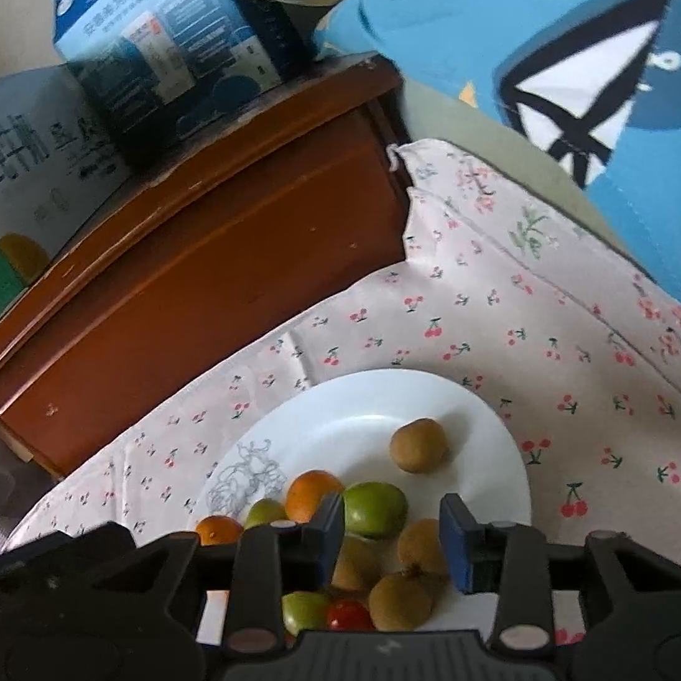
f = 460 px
If the round orange fruit @ (308, 489) and the brown fruit @ (419, 447) got mixed up and traded places, where would the brown fruit @ (419, 447) sit relative to the round orange fruit @ (308, 489) afterward, right or left? Return JSON. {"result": "left"}
To help a person at the camera spot the round orange fruit @ (308, 489), should I tell them it's right or left of the brown fruit @ (419, 447)? Return JSON. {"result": "left"}
Cutting away the image from the bottom up, is the kiwi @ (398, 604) gone before the round orange fruit @ (308, 489)? Return JSON. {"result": "yes"}
